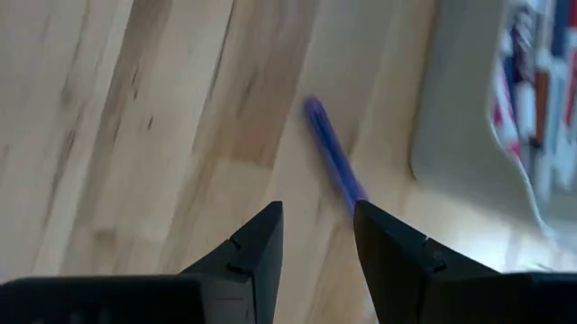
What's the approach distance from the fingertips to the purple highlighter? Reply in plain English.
The purple highlighter is 2.2 in ahead.
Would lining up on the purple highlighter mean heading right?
Yep
